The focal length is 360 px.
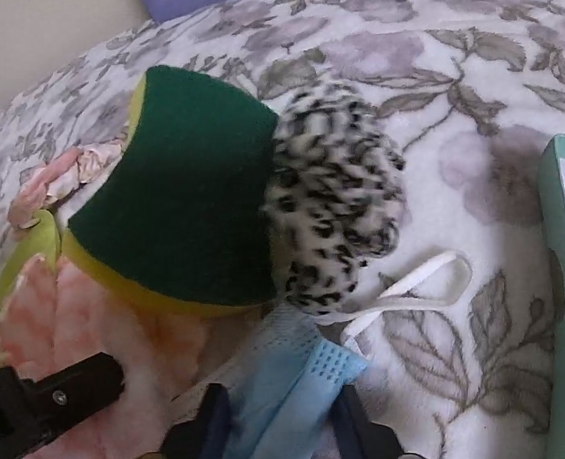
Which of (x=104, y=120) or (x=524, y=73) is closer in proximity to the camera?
(x=524, y=73)

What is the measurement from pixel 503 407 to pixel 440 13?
0.835 feet

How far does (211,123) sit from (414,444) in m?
0.14

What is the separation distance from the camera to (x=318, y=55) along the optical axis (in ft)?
0.66

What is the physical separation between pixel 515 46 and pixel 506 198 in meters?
0.12

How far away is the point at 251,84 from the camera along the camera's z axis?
8.39 inches

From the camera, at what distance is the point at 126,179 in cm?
11.5

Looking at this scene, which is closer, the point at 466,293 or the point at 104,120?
the point at 466,293

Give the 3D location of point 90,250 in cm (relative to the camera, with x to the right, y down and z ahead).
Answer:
(-6.0, 0.4, 10.3)

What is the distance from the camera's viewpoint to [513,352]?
10.7 centimetres

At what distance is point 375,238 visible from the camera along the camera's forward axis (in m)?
0.12

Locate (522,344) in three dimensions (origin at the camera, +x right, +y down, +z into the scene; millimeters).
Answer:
(88, 37, 107)

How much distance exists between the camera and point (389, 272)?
13.7cm

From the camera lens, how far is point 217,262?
0.12m

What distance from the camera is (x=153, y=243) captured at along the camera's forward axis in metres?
0.11

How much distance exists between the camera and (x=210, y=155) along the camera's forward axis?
5.21 inches

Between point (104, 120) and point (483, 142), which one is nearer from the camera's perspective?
point (483, 142)

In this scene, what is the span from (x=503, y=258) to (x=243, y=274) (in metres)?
0.10

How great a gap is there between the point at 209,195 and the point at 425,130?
10.9cm

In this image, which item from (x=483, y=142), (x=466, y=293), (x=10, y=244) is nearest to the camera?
(x=466, y=293)

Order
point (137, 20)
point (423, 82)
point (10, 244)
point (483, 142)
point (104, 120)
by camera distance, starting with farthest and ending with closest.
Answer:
point (137, 20)
point (104, 120)
point (10, 244)
point (423, 82)
point (483, 142)

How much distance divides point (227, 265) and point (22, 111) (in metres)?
0.49

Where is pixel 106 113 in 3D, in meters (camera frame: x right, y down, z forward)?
(-0.150, -0.108, 0.280)
